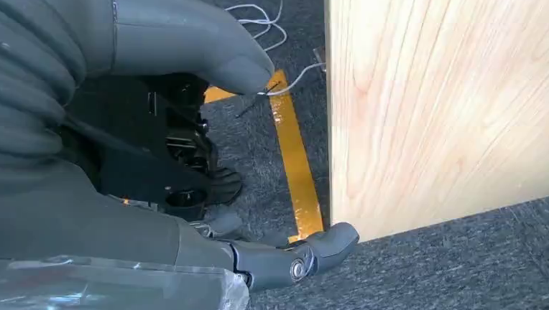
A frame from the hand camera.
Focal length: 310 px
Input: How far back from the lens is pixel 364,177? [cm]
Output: 42.0 cm from the camera.
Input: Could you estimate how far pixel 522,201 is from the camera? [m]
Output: That's 0.672 m.
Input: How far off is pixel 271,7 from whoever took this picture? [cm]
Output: The depth is 122.4 cm.
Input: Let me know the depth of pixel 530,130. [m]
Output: Maybe 0.405 m.
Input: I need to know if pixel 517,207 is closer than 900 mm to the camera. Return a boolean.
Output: True
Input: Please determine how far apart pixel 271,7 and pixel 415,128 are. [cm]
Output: Approximately 105.6 cm.
